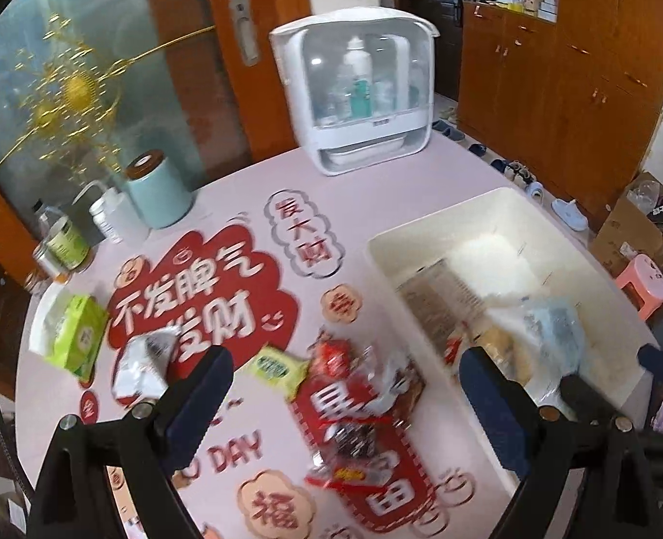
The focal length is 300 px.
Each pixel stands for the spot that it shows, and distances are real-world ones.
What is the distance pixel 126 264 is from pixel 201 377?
0.544 metres

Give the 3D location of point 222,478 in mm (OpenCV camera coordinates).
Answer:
(-126, 236, 262)

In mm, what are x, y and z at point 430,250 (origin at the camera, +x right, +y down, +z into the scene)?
(134, -26, 387)

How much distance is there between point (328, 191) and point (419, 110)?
232 mm

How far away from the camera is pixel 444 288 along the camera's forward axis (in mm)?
322

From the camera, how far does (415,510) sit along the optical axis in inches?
8.75

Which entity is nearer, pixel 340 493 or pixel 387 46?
pixel 340 493

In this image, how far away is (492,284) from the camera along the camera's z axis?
371 millimetres

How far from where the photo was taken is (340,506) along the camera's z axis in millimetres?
237

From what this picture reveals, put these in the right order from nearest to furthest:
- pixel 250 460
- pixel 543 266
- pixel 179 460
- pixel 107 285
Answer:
pixel 179 460 → pixel 250 460 → pixel 543 266 → pixel 107 285

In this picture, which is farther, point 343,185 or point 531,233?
point 343,185

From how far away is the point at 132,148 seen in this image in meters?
0.499

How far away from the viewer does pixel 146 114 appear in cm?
47.1

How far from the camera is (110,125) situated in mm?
431

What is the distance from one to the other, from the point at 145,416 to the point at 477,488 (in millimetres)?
321

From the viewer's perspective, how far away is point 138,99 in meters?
0.436

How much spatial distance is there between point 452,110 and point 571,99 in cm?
127.4

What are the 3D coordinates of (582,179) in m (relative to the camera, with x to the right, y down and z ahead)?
(1.454, -0.524, 1.219)

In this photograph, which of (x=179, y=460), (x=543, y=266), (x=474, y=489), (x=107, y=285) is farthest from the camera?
(x=107, y=285)

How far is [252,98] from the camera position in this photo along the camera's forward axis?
0.536 meters

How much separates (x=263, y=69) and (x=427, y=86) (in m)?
0.326

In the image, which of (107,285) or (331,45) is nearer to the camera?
(331,45)
